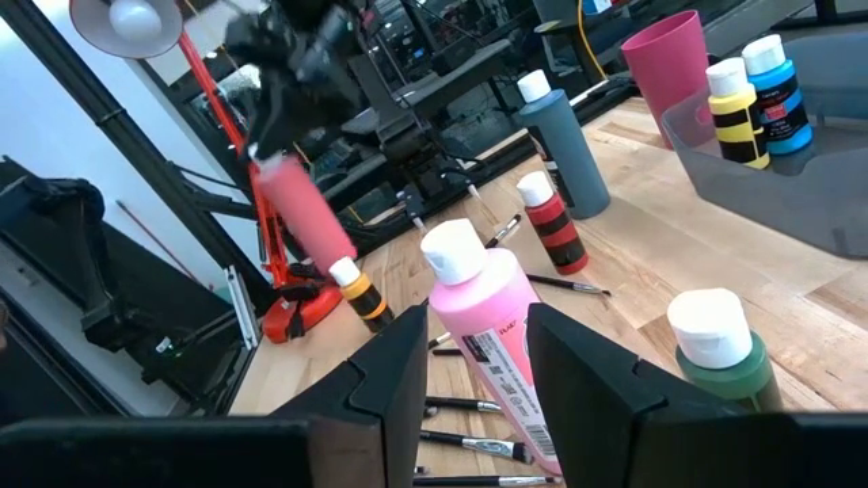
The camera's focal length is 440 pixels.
Input: After rotating the picture a whole turn, is the yellow bottle @ column 739, row 129 on the right or left of the red bottle @ column 544, row 204?
A: left
B: right
Output: B
Input: Which of the green bottle @ column 722, row 354 or the red bottle @ column 544, row 204 would come nearer the other if slid leftward in the camera's view?
A: the red bottle
B: the green bottle
Output: B
Input: To push the green bottle @ column 722, row 354 aside, should the gripper travel along the right or left part of the frame?
A: right
B: left
Output: A
Input: Reading the photo left to right like a line of English text, do you come to the blue bottle @ column 788, row 129 before or after the photo's centre?
A: before
B: after
Output: B
Input: If we cropped this photo down to only its right half, would the blue bottle @ column 788, row 129 still be in it?
A: yes
B: no
Output: A
Input: In pixel coordinates with the origin at the top-left and y increasing downward, which has the smaller y value: the green bottle @ column 722, row 354 or the yellow bottle @ column 739, row 129?
A: the green bottle
B: the yellow bottle
Output: B
